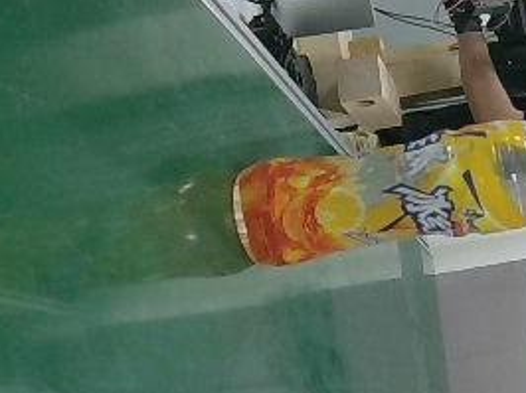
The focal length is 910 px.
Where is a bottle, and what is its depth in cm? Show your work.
Pixel: (485, 176)
Opposite edges: (410, 143), (425, 233)
Size in pixels = √((425 − 410)² + (233 − 143)²) = 91 px
Physical size ≈ 5.3 cm
Distance from the camera = focal length × physical size / size in pixels = 910 × 5.3 / 91 = 53.0 cm
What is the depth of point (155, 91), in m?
0.441
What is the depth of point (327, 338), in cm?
72.9
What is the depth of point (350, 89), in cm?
192.2
